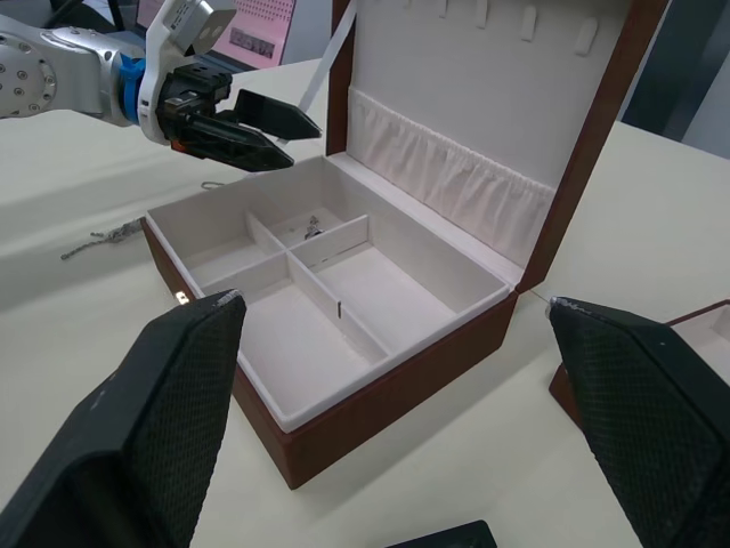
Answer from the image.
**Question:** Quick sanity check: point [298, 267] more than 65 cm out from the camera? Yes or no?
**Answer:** No

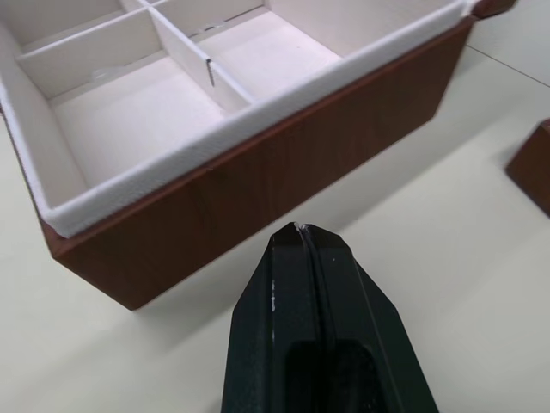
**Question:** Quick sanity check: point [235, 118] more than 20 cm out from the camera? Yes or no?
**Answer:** No

